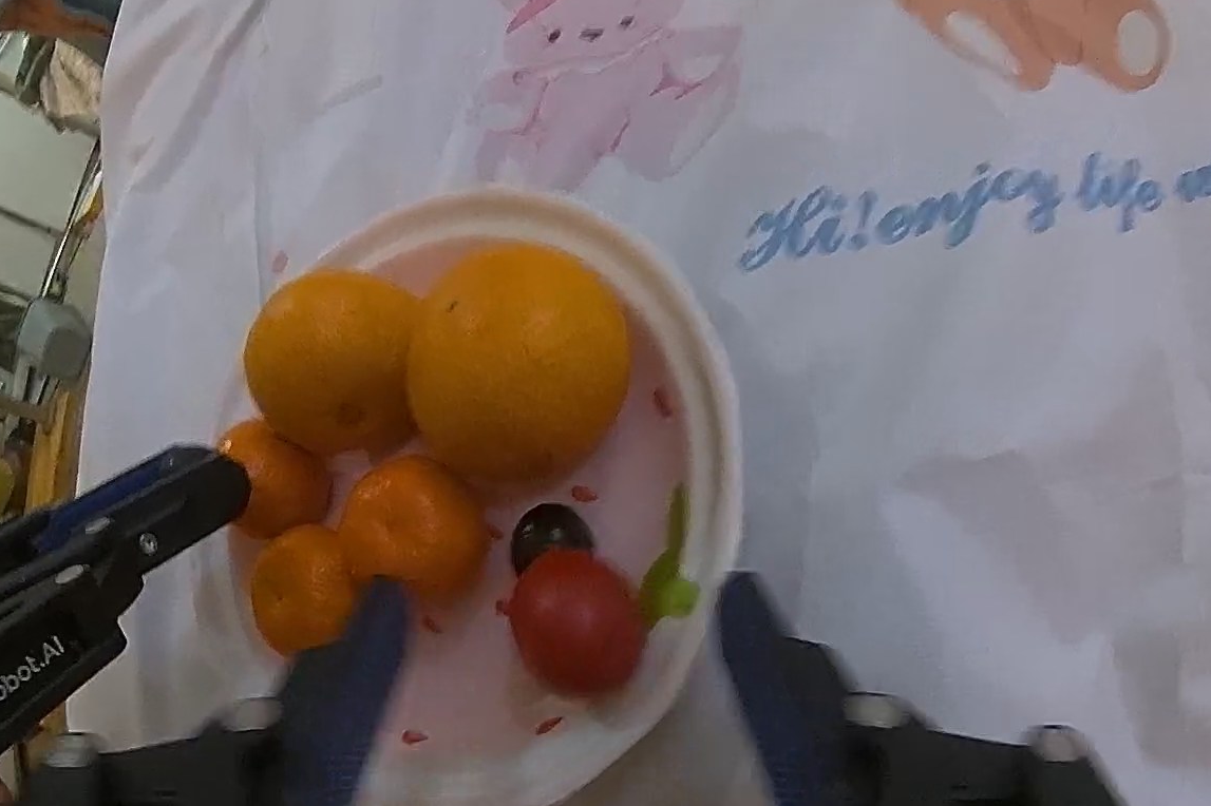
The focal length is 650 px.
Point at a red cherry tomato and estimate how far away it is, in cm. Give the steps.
Pixel: (573, 613)
Endpoints: (524, 571), (630, 677)
Size in the image = √((630 - 524)² + (677 - 571)²) = 150 px
True size ≈ 3.4 cm
Depth = focal length · true size / size in the image = 650 · 3.4 / 150 = 14.7 cm
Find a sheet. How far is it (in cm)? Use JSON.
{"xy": [1007, 70], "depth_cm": 14.0}
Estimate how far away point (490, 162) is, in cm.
22.3
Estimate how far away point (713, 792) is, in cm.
13.8
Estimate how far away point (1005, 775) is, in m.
0.062
